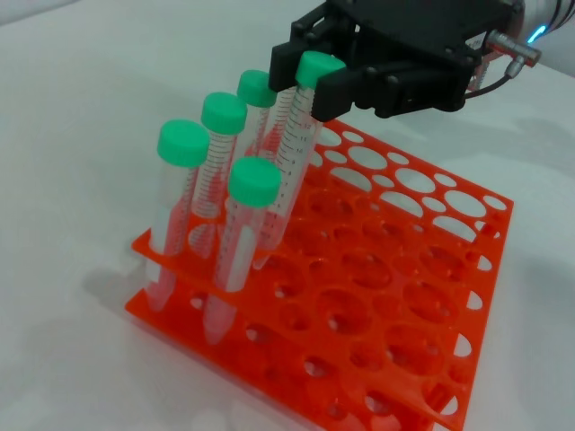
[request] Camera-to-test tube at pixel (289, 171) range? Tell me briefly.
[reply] Looks like 0.258m.
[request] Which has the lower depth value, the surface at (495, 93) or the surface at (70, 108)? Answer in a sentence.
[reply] The surface at (70, 108) is in front.
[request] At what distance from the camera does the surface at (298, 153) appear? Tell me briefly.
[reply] About 0.254m.
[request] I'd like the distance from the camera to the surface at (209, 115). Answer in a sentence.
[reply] It's about 0.243m away.
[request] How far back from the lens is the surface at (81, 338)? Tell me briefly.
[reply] Maybe 0.270m.
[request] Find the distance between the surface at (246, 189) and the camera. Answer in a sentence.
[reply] It's about 0.207m away.
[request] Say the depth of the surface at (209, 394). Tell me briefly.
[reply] 0.265m, roughly.
